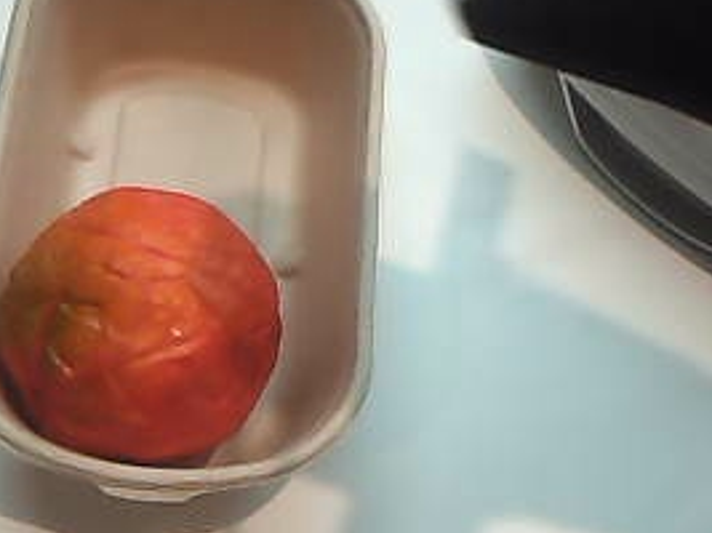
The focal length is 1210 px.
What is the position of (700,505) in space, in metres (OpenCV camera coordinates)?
(0.108, 0.075, 0.382)

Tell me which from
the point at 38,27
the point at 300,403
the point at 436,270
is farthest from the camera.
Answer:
the point at 436,270

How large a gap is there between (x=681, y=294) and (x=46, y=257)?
22.0 cm

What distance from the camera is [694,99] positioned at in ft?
0.717

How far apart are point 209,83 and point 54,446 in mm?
164

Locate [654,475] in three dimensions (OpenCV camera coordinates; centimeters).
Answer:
(9.4, 6.6, 38.4)

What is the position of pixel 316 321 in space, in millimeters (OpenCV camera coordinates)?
(-12, 17, 366)

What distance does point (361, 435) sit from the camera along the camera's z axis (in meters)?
0.372

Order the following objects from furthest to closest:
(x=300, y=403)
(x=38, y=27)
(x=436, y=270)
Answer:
(x=436, y=270)
(x=38, y=27)
(x=300, y=403)

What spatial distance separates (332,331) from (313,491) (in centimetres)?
4.9

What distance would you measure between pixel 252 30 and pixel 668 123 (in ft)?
0.463

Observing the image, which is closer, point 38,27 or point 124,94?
point 38,27

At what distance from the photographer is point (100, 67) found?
1.340 feet

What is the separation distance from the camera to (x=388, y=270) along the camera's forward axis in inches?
15.82

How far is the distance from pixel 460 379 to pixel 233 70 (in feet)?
0.438

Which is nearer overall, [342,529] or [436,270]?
[342,529]

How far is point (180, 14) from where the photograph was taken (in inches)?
16.06

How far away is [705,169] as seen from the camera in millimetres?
399

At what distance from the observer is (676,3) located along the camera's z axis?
209 mm

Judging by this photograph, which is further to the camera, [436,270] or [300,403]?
[436,270]

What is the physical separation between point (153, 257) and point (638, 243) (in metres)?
0.193

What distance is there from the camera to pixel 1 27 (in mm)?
420

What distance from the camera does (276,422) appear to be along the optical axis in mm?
350
